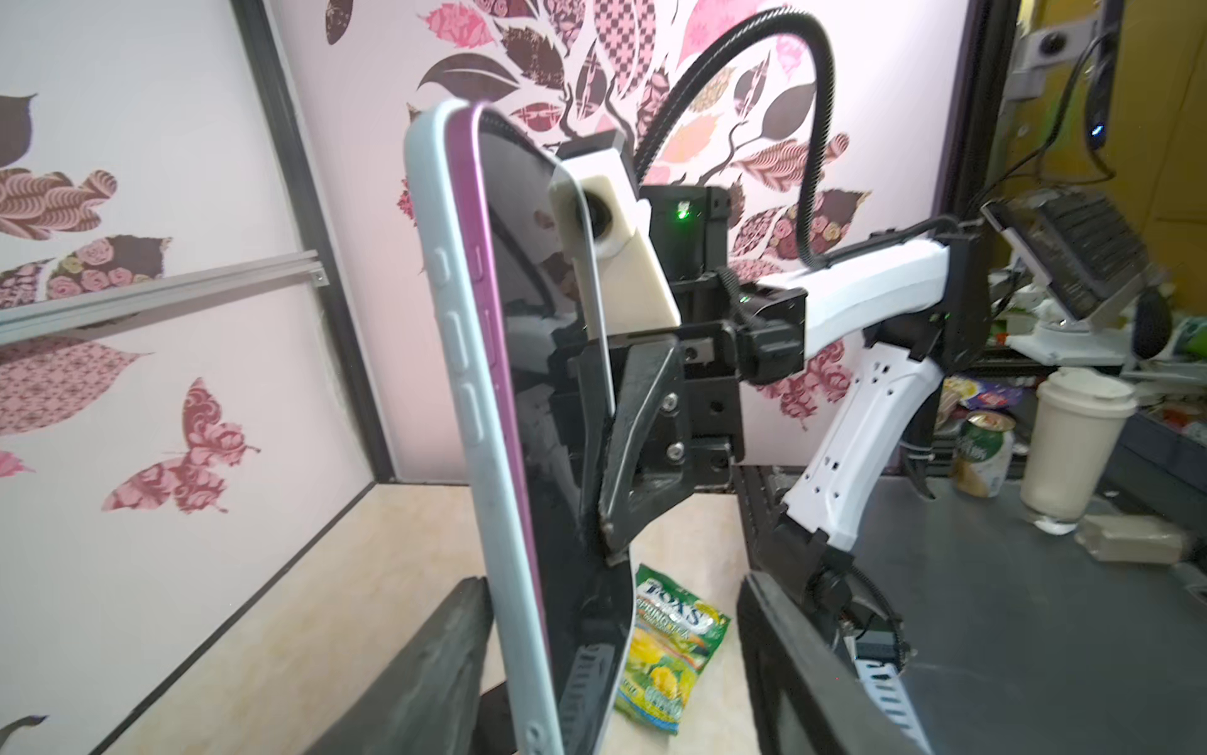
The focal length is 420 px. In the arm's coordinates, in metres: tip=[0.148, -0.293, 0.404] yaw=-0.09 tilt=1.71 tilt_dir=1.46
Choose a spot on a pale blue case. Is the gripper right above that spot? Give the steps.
Pale blue case: at (509, 575)
Going straight down, the gripper lands at: (622, 713)
Error right in the picture ~ -0.017 m
Error up in the picture ~ -0.009 m (measured in the arm's xy plane; from this camera angle, the point appears above the landing spot)
Picture right, in the arm's axes = (cos(yaw), sin(yaw)) = (cos(-0.09), sin(-0.09)) = (0.996, -0.090)
Picture up, in the arm's axes = (-sin(yaw), cos(yaw)) = (0.090, 0.996)
Move = error right * picture right + error up * picture up = -0.017 * (0.996, -0.090) + (-0.009) * (0.090, 0.996) = (-0.018, -0.007) m
Target = tip + move = (0.148, -0.293) + (-0.018, -0.007) = (0.130, -0.300) m
Distance to move = sqrt((-0.018)**2 + (-0.007)**2) = 0.019 m
Lined up (within 0.02 m)? 0.019 < 0.02, so yes
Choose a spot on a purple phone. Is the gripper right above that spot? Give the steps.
Purple phone: at (517, 234)
Going straight down, the gripper lands at: (622, 713)
Error right in the picture ~ -0.010 m
Error up in the picture ~ 0.023 m
Picture right, in the arm's axes = (cos(yaw), sin(yaw)) = (cos(-0.09), sin(-0.09)) = (0.996, -0.090)
Picture up, in the arm's axes = (-sin(yaw), cos(yaw)) = (0.090, 0.996)
Move = error right * picture right + error up * picture up = -0.010 * (0.996, -0.090) + 0.023 * (0.090, 0.996) = (-0.008, 0.024) m
Target = tip + move = (0.148, -0.293) + (-0.008, 0.024) = (0.140, -0.269) m
Distance to move = sqrt((-0.008)**2 + 0.024**2) = 0.025 m
Lined up (within 0.02 m)? 0.025 >= 0.02, so no
